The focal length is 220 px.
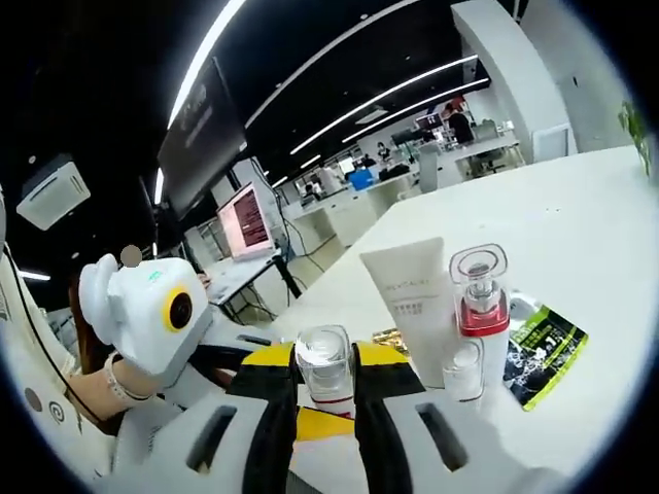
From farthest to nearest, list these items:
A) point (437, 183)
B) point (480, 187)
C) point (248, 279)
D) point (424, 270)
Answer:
point (437, 183)
point (480, 187)
point (248, 279)
point (424, 270)

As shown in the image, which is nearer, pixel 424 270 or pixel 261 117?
pixel 424 270

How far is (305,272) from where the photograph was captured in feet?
10.02

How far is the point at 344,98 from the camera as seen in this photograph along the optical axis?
346.1 centimetres

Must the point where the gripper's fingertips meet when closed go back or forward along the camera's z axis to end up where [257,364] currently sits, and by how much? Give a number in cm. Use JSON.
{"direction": "back", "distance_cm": 4.6}

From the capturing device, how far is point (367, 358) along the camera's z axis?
0.09 m

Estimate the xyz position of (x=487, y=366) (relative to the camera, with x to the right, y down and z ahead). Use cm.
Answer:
(12.1, 9.0, 11.2)

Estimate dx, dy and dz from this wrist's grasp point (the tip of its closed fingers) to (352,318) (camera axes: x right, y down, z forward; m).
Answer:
(0.040, 0.082, 0.281)

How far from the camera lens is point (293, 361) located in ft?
0.32

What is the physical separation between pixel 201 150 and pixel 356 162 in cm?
472.8

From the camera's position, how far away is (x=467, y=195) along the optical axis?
0.71 meters

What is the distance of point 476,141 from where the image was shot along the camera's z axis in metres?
2.44

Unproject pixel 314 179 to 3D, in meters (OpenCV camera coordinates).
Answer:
(-0.270, -1.557, 4.794)

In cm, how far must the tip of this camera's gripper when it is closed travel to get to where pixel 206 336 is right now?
10.3

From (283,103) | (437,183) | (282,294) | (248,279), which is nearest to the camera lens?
(248,279)

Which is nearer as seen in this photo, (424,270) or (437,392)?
(437,392)

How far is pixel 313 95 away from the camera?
10.045 ft

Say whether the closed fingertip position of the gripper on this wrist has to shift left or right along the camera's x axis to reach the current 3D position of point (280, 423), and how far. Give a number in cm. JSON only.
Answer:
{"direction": "left", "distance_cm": 2.6}

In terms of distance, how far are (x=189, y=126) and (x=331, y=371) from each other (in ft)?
2.70

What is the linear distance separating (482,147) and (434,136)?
2384 mm

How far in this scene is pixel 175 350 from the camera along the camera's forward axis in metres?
0.10

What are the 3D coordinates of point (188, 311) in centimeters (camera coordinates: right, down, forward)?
(-8.5, 3.9, 11.2)

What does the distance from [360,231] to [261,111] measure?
8.155 feet

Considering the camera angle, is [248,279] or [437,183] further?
[437,183]

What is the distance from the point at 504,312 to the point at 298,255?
375.7 cm

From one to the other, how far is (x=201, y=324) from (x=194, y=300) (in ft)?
0.08

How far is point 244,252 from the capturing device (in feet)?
2.57
